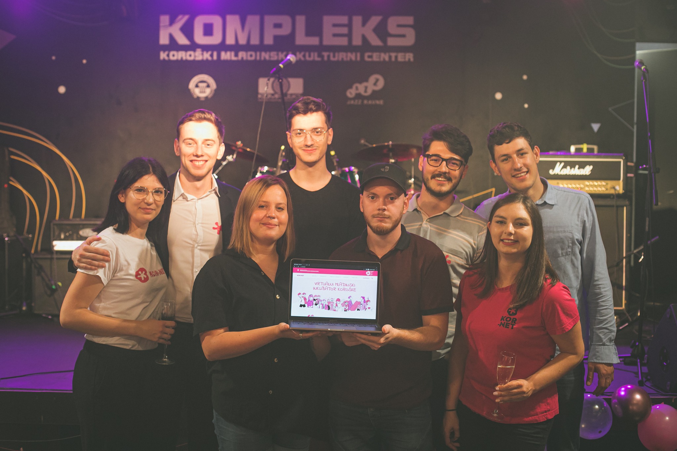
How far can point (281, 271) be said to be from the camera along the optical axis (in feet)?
6.60

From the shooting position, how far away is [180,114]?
6242mm

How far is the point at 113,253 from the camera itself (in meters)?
2.19

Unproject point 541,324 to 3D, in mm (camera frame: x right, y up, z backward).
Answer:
(865, -424, -1890)

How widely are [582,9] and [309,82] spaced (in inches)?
153

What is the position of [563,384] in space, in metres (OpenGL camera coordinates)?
(1.14, -0.81, -2.25)

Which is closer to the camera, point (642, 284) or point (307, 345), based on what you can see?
point (307, 345)

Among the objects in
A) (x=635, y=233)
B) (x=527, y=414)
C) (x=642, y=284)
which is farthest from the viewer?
(x=635, y=233)

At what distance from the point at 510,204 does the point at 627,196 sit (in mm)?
4171

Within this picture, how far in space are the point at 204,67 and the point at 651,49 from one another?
6.39 metres

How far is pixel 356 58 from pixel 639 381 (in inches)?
194

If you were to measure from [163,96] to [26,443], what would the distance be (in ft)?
15.0

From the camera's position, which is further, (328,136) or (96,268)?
(328,136)

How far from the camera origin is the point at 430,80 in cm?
618

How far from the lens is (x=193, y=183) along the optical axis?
107 inches

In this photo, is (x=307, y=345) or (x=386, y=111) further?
(x=386, y=111)

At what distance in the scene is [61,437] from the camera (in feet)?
10.6

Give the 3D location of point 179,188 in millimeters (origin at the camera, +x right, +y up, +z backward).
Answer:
(-966, 227, -2689)

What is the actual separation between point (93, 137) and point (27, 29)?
1739 millimetres

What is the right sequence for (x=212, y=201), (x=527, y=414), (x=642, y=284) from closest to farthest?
(x=527, y=414)
(x=212, y=201)
(x=642, y=284)

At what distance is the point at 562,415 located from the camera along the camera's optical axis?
2.29 m

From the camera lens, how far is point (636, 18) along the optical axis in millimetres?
6082

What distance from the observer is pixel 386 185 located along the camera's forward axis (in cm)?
208
